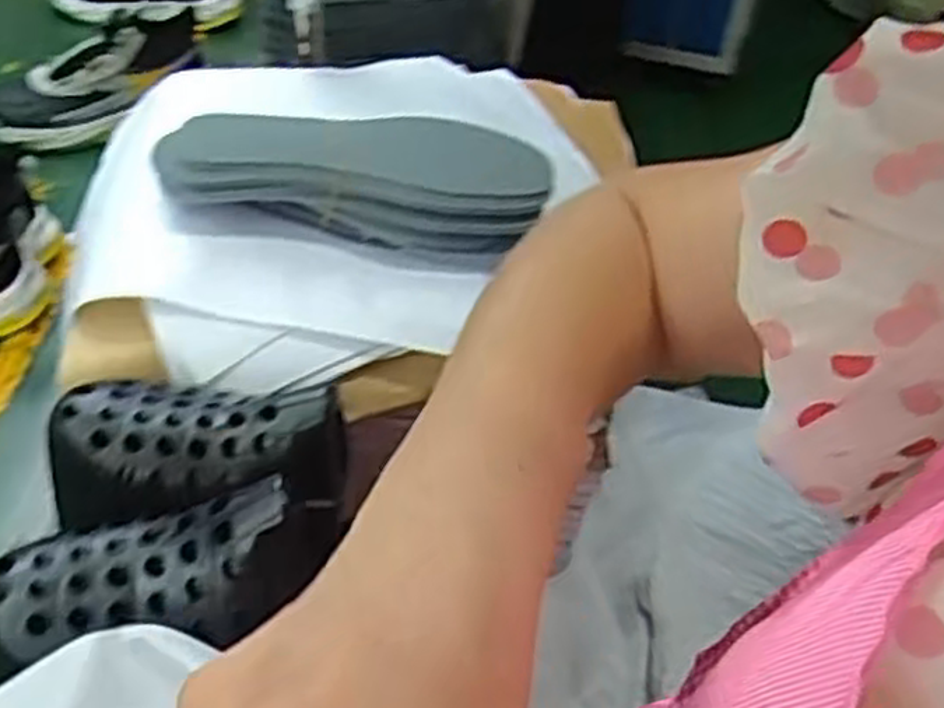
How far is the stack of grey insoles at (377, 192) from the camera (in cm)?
67.5
